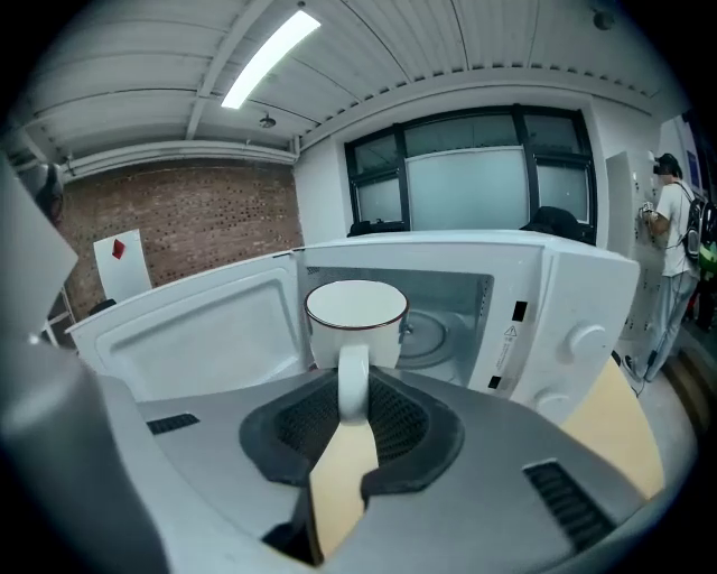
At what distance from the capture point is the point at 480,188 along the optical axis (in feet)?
5.807

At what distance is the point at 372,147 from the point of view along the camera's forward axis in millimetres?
2396

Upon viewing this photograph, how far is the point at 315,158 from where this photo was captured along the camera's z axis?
8.656 ft

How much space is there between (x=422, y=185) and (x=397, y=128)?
102.6cm

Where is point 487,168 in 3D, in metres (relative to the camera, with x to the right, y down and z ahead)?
(1.744, -1.514, 1.616)

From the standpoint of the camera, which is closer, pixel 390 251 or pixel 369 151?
pixel 390 251

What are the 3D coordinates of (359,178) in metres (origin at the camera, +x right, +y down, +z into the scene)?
(0.076, -1.825, 2.651)

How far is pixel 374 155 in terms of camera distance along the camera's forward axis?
2.429 metres

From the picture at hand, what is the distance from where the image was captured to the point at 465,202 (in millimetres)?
1943

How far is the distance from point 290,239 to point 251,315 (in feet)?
10.914

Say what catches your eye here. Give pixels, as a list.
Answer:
- cup (355, 318)
- turntable (431, 336)

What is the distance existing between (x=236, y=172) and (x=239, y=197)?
1.493 ft

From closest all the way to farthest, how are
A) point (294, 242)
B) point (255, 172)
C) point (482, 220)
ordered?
point (482, 220)
point (255, 172)
point (294, 242)

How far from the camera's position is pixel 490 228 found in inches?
73.44

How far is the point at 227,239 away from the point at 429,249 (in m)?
3.024

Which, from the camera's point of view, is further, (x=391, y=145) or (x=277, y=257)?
(x=391, y=145)

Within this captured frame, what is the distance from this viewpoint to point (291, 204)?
10.270ft

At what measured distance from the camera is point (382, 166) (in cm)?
239.3
